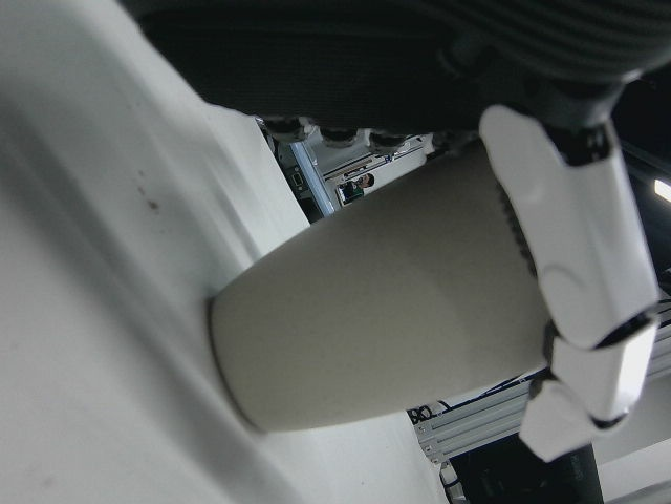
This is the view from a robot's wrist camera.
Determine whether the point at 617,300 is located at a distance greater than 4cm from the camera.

yes

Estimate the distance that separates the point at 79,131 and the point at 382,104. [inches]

3.5

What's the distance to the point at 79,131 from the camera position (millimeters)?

130

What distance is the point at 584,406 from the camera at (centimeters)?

9.0

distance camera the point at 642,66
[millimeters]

62

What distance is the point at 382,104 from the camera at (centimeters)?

8.8

